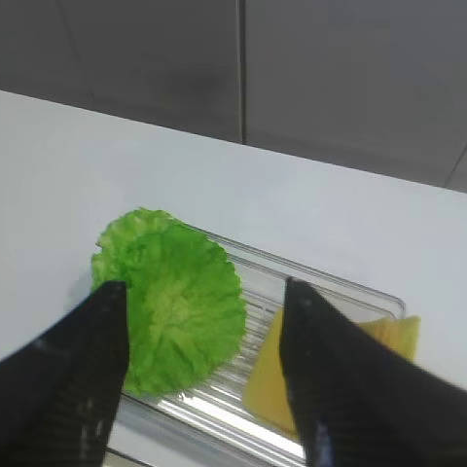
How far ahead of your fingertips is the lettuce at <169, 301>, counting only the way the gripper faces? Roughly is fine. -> 8 inches
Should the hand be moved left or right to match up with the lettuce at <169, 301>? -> Left
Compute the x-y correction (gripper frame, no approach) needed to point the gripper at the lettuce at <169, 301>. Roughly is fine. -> 1 inch left, 5 inches down
